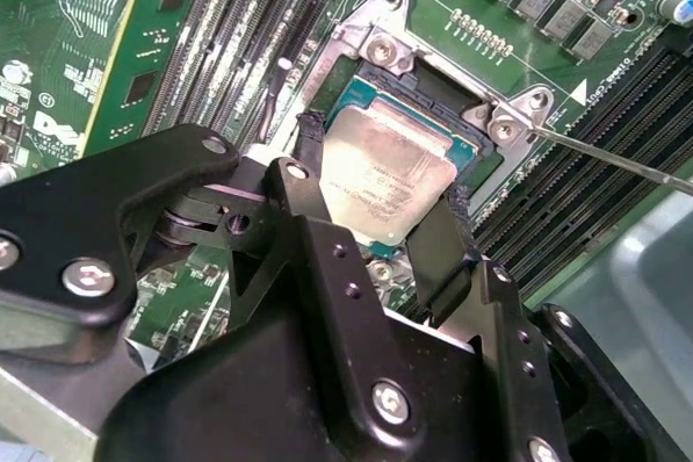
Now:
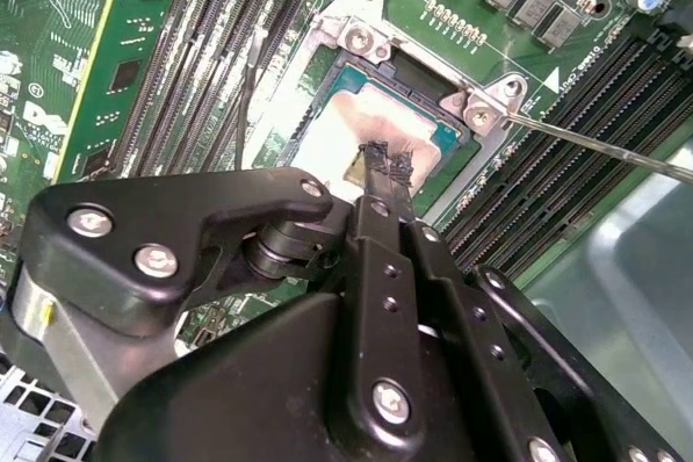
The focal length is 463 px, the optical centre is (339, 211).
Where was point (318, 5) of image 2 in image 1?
[339, 15]
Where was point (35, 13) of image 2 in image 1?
[46, 22]
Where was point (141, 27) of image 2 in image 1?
[156, 38]
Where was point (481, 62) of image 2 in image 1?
[506, 73]
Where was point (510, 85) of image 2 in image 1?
[535, 97]
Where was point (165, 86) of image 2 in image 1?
[179, 97]
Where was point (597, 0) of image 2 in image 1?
[629, 11]
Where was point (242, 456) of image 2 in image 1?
on the gripper
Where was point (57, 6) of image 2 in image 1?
[69, 15]
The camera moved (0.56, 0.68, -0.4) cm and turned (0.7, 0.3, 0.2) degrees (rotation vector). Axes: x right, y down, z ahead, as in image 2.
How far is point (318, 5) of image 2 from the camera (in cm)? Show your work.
Match in image 1: (339, 15)
Lens distortion: small
Corrected for the turn = (339, 15) rotated by (-0.7, -0.3, -0.2) degrees = (336, 22)
Shift in x = 336 - 318 = 18 px
Pixels from centre = 336 - 339 = -3 px
Depth = (focal length × move right - pixels from centre × move ahead) / shift = (463 × 0.56 - (-3) × (-0.4)) / 18 = (259.28 - 1.2) / 18 = 258.08 / 18 = 14.3 cm
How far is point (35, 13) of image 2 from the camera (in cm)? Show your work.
Match in image 1: (46, 22)
Lens distortion: small
Corrected for the turn = (46, 22) rotated by (-0.7, -0.3, -0.2) degrees = (43, 29)
Shift in y = 29 - 13 = 16 px
Pixels from centre = 29 - 211 = -182 px
Depth = (focal length × move down - pixels from centre × move ahead) / shift = (463 × 0.68 - (-182) × (-0.4)) / 16 = (314.84 - 72.8) / 16 = 242.04 / 16 = 15.1 cm
